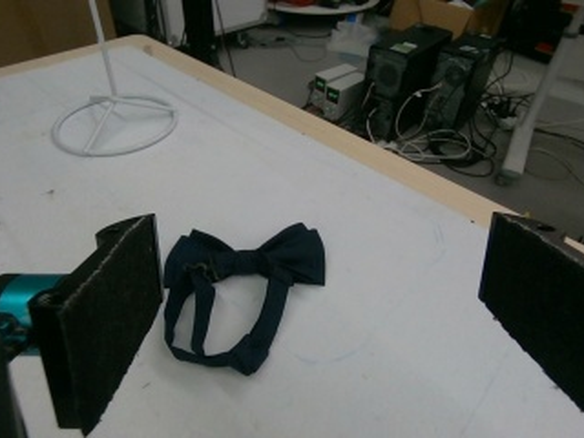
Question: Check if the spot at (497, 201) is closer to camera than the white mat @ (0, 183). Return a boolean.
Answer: false

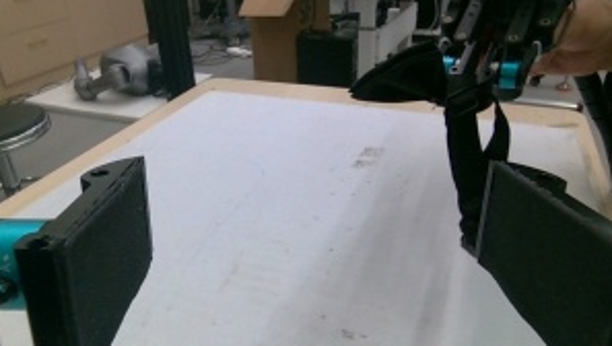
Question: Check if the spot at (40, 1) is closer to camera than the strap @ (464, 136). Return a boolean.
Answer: false

